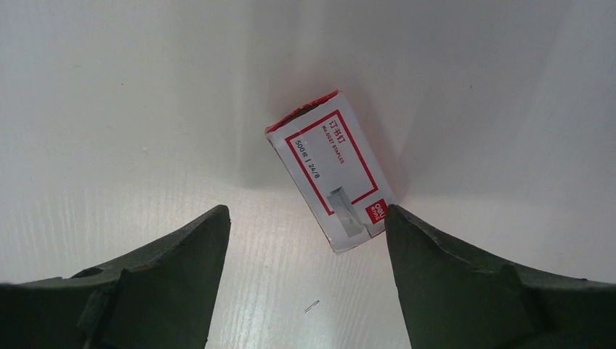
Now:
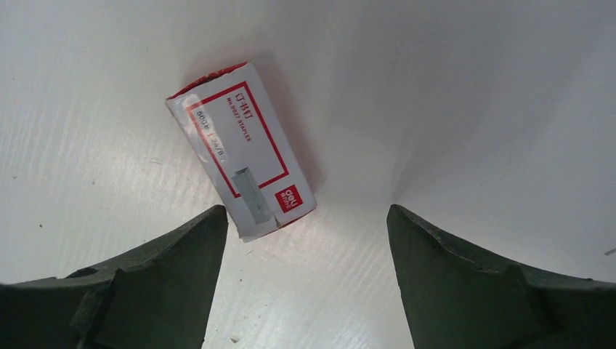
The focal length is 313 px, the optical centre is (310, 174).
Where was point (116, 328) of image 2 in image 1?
on the gripper
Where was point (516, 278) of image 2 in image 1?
on the gripper
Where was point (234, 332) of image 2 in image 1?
out of view
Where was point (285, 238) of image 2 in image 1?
hidden
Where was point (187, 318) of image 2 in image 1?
on the gripper
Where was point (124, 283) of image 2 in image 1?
on the gripper
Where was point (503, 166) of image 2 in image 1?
hidden
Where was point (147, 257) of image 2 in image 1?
on the gripper
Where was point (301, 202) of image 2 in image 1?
hidden
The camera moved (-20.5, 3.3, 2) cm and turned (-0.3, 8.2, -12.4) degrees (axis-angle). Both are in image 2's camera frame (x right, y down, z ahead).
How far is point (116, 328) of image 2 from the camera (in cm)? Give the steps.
Same point in image 1: it moves with the camera, so can't triangulate
Estimated depth ≈ 6.3 cm
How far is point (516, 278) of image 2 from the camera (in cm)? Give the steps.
Same point in image 1: it moves with the camera, so can't triangulate
Estimated depth ≈ 6.6 cm
